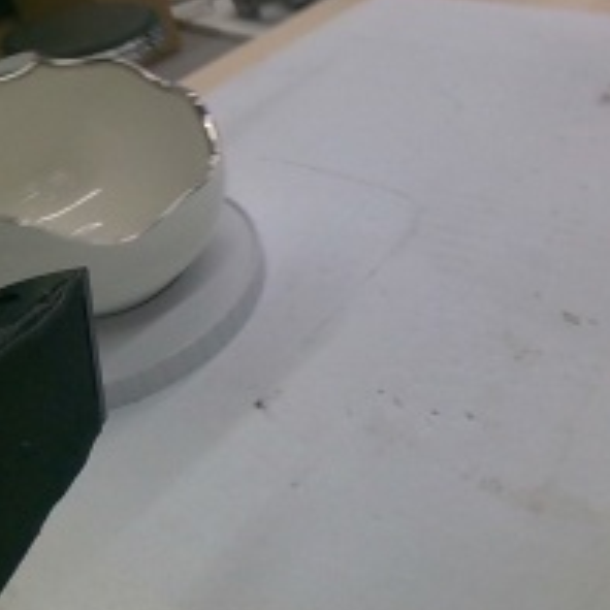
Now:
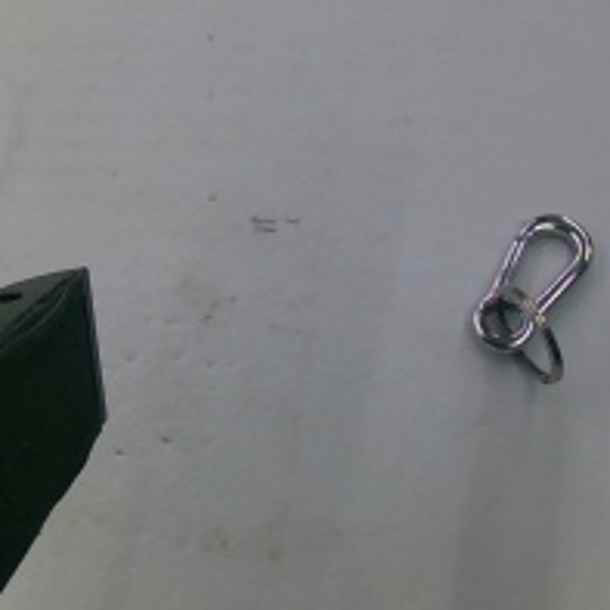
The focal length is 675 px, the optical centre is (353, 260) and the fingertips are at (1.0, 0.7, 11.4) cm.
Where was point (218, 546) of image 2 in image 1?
[493, 488]
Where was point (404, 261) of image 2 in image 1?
out of view
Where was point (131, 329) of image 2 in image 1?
[463, 348]
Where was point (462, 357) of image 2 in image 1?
out of view
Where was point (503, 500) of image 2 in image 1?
out of view
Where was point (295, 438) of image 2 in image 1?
[568, 443]
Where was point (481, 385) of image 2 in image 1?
out of view
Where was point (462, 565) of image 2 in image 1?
out of view
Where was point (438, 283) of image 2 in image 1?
out of view
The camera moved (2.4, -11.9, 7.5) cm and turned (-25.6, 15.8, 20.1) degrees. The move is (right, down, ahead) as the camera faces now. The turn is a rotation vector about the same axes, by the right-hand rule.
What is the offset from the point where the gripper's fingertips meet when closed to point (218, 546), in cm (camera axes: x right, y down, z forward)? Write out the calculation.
Match in image 1: (493, 488)
Lens distortion: small
Corrected for the turn = (493, 488) rotated by (25.6, -15.8, -20.1) degrees = (318, 154)
Disparity in y = 154 - 546 = -392 px
Pixels from centre = 154 - 260 = -106 px
Depth = (focal length × move down - pixels from centre × move ahead) / disparity = (675 × (-11.9) - (-106) × 7.5) / (-392) = (-8032.5 - (-795)) / (-392) = -7237.5 / (-392) = 18.5 cm
Right of the camera = (x - centre x) × depth / focal length = (218 - 353) × 18.5 / 675 = -3.7 cm
Down from the camera = (y - centre y) × depth / focal length = (546 - 260) × 18.5 / 675 = 7.8 cm
Offset = (right, down, depth) - fingertips = (-3.7, 7.8, 18.5) - (1.0, 0.7, 11.4) = (-4.7, 7.1, 7.1) cm
Would closing now pinch that exact spot? no
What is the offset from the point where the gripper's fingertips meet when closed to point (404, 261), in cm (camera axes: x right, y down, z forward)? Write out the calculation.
Match in image 1: out of view, so can't triangulate
Depth ≈ 21.4 cm
Right of the camera = (x - centre x) × depth / focal length = (404 - 353) × 21.4 / 675 = 1.6 cm
Down from the camera = (y - centre y) × depth / focal length = (261 - 260) × 21.4 / 675 = 0.0 cm
Offset = (right, down, depth) - fingertips = (1.6, 0.0, 21.4) - (1.0, 0.7, 11.4) = (0.6, -0.7, 10.0) cm
Would closing now pinch that exact spot? no
